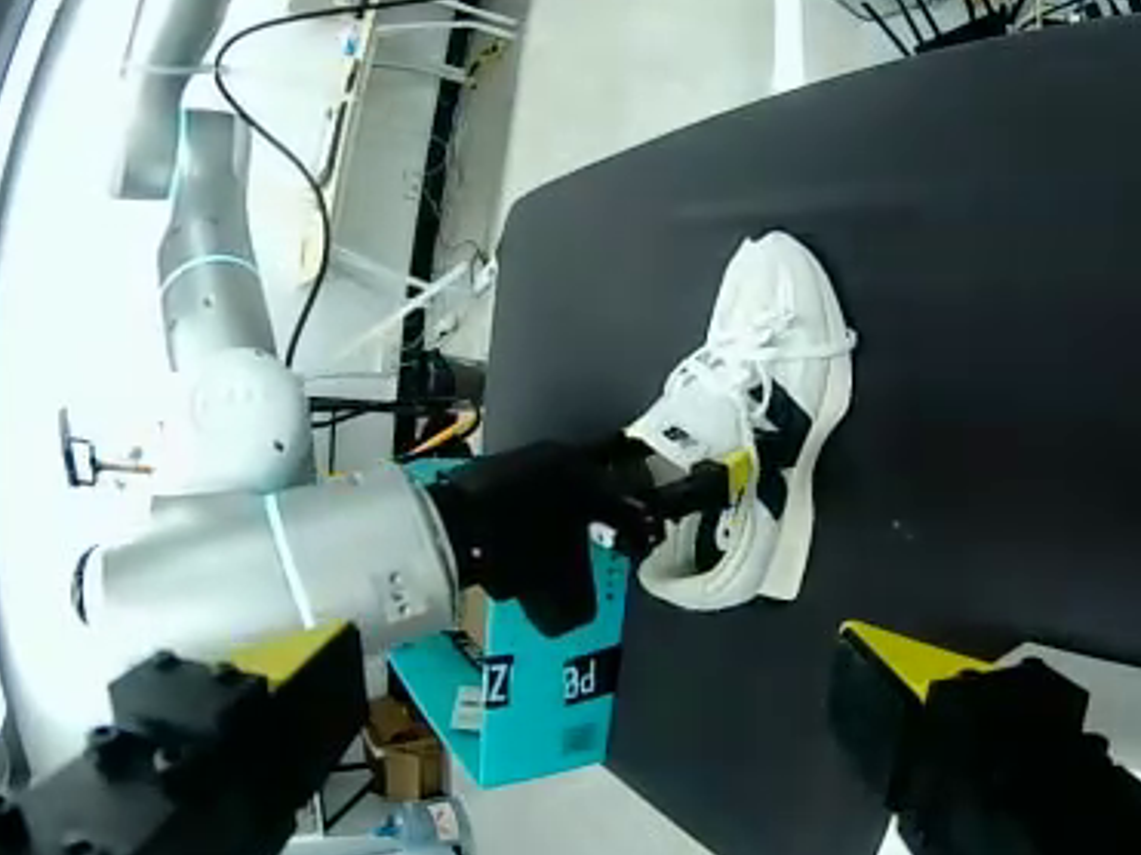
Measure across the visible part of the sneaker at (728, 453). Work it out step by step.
Real size: about 27.7 cm
Endpoints: (688, 606), (786, 237)
Apparent size = sqrt((786 - 688)^2 + (606 - 237)^2) = 382 px
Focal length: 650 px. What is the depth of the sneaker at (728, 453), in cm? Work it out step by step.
Distance from the camera = focal length * real size / apparent size = 650 * 27.7 / 382 = 47.1 cm
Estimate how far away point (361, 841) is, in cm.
268.5
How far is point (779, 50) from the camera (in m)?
1.444
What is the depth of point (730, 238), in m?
0.562
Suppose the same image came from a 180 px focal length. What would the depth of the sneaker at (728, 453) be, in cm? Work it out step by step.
Distance from the camera = focal length * real size / apparent size = 180 * 27.7 / 382 = 13.1 cm
